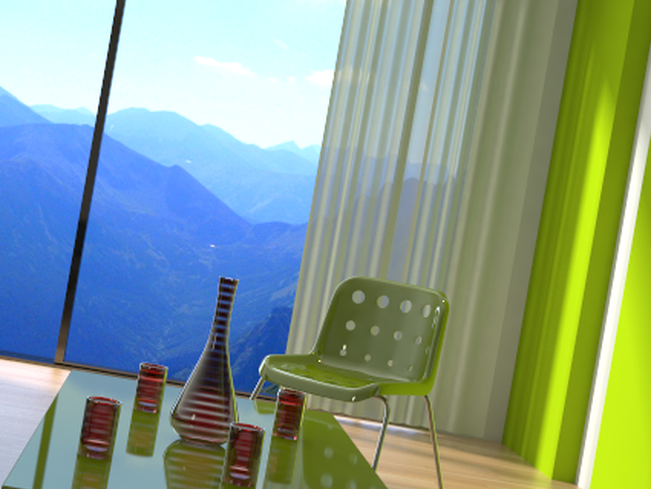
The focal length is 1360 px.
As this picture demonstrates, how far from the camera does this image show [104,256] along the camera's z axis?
12.7m

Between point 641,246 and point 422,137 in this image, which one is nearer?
point 641,246

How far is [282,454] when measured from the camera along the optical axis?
130 inches

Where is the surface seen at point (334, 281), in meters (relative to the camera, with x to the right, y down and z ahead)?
(0.04, 0.18, 6.60)

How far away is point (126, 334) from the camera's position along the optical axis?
1279 centimetres

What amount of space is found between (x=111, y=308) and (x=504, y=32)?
6.94 m

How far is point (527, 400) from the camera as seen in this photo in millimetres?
6528

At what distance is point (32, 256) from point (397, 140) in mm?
6776

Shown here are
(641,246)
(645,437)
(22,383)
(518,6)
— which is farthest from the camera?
(518,6)

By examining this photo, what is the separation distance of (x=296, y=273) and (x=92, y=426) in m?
10.0

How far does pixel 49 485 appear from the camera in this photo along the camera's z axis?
8.20 ft

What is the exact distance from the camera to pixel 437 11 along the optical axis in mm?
6629

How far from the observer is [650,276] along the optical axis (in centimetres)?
521

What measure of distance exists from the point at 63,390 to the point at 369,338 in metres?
1.45

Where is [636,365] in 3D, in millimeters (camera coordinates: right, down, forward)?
(1154, 450, 5194)

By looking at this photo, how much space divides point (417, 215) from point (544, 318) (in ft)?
2.52

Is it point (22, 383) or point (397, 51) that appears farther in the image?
point (397, 51)

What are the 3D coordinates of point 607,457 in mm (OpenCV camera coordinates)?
(1075, 815, 5340)

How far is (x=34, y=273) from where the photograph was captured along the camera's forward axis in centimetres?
1262

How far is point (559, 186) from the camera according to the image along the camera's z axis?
6596 mm

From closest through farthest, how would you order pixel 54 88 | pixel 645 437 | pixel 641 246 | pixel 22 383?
pixel 645 437
pixel 641 246
pixel 22 383
pixel 54 88

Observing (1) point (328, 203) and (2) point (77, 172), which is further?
(2) point (77, 172)

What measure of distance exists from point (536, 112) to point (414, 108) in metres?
0.59
